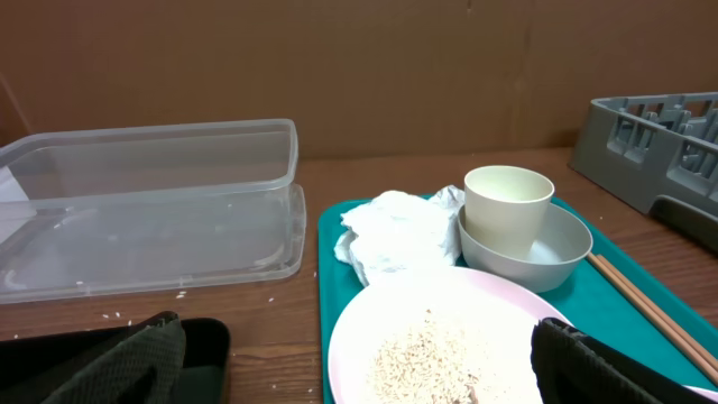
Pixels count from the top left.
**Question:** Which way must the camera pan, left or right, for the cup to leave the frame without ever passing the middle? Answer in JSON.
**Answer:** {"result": "left"}

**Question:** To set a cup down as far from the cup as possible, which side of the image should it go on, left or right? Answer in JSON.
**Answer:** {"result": "left"}

